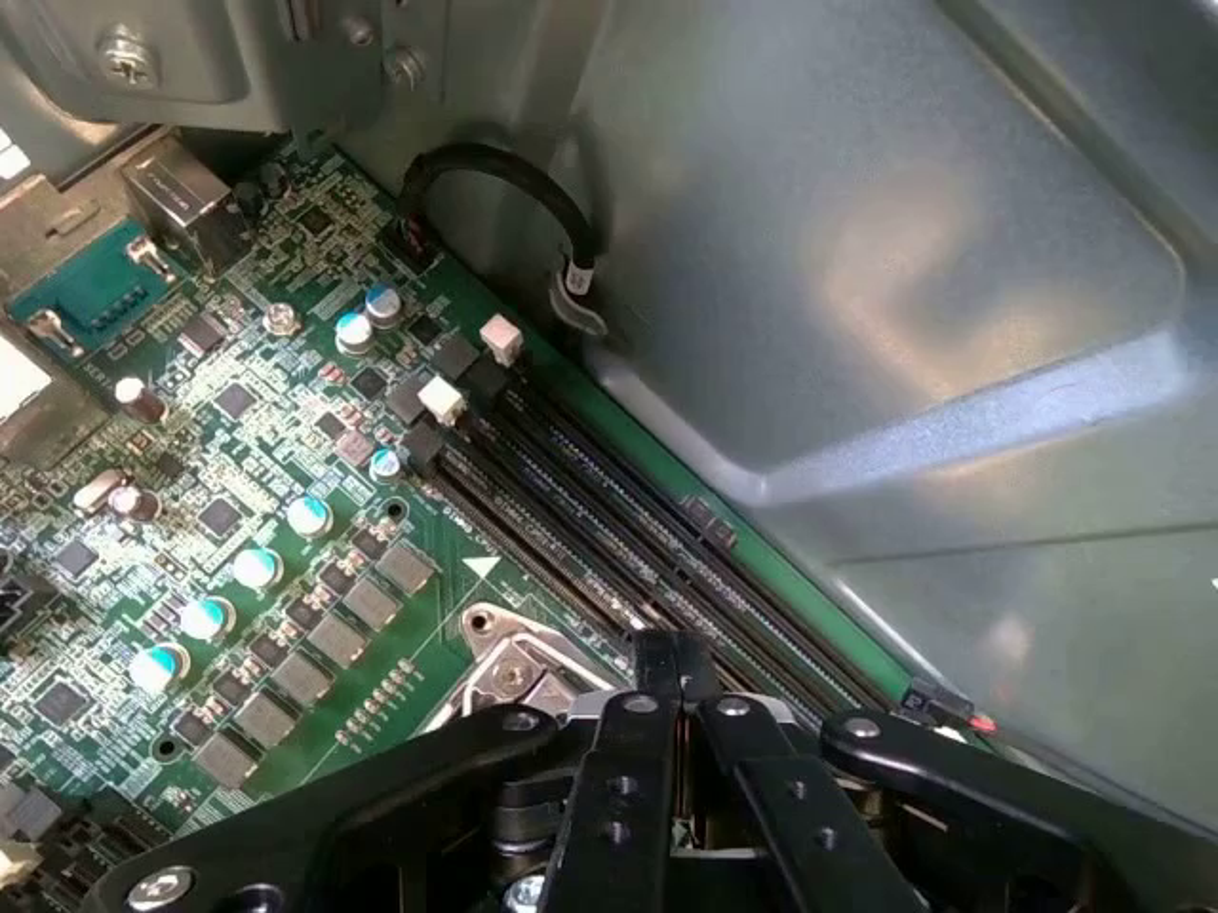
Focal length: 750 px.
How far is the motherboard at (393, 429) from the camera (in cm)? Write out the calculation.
Actual size ≈ 13.5 cm
Edges: (346, 159), (443, 706)
Size in the image = sqrt((443 - 346)^2 + (706 - 159)^2) = 556 px
Distance from the camera = focal length * actual size / size in the image = 750 * 13.5 / 556 = 18.2 cm
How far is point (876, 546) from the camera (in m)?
0.164
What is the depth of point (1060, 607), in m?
0.135
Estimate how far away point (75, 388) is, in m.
0.146
